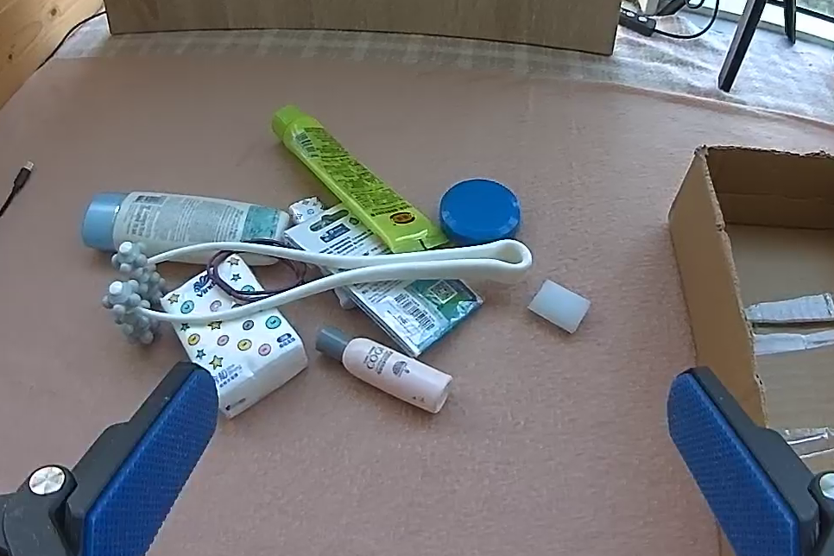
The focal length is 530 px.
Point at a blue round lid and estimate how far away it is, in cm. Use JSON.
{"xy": [479, 209], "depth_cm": 32.2}
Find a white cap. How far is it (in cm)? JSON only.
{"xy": [559, 306], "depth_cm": 28.1}
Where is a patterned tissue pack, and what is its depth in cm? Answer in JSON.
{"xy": [240, 341], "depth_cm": 24.5}
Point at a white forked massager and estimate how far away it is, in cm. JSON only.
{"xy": [352, 268], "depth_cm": 27.9}
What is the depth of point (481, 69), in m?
0.440
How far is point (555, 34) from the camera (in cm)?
45.6
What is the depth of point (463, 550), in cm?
20.7
